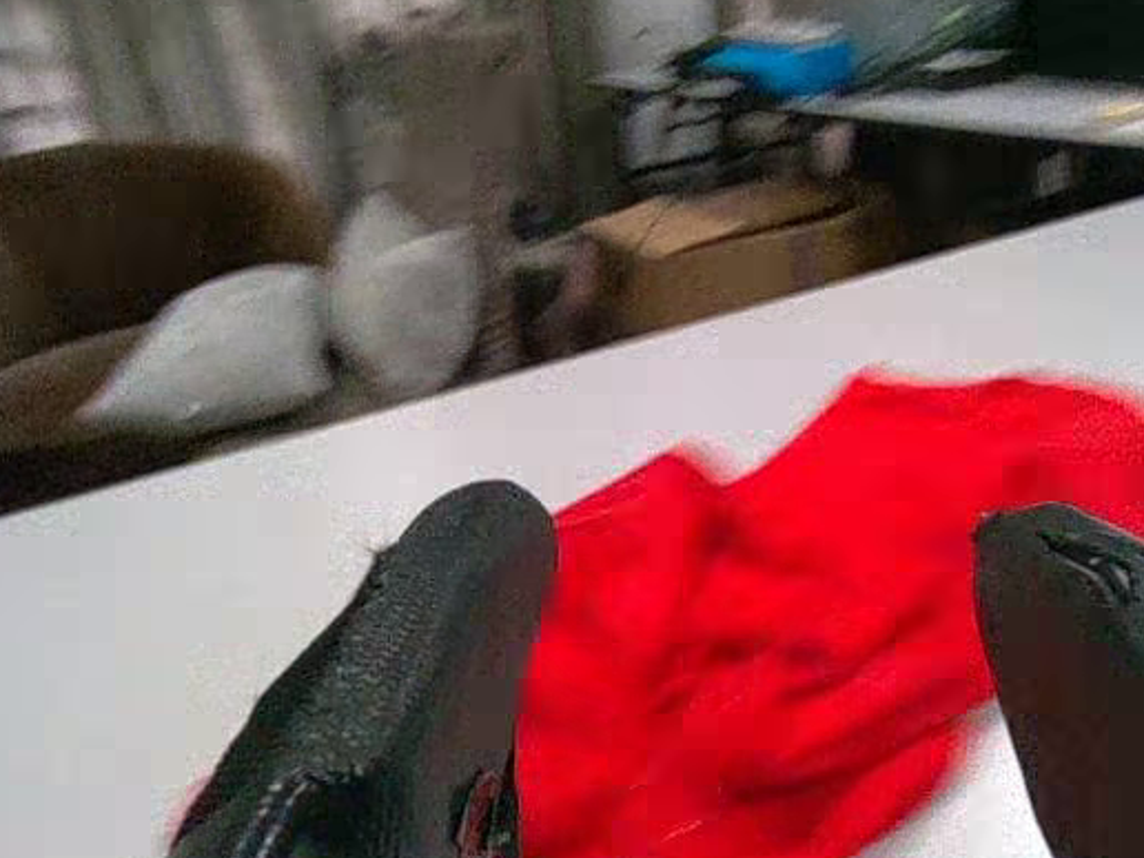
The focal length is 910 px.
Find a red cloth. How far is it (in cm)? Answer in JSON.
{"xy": [754, 677], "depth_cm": 26.6}
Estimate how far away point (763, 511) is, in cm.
34.8
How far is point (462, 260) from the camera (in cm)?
116.3
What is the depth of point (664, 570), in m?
0.301
